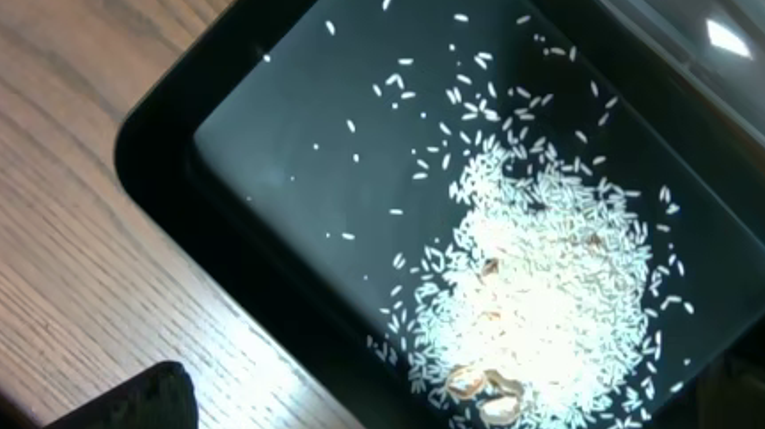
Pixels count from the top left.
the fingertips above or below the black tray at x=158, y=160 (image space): Below.
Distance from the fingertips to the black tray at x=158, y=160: 0.21 m.
